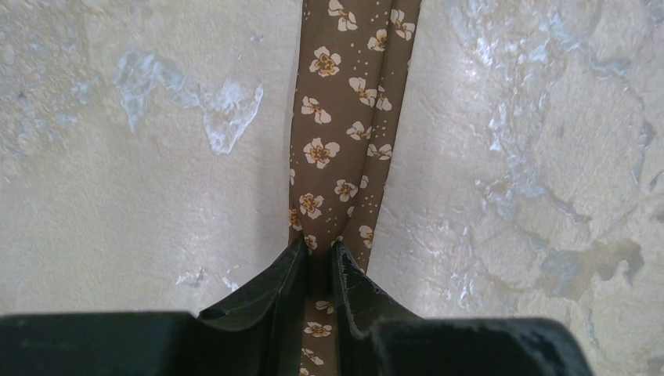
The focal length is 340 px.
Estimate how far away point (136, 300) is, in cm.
16.1
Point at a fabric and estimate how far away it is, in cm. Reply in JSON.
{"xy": [358, 31], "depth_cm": 12.3}
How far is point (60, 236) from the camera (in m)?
0.153
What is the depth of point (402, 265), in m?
0.157
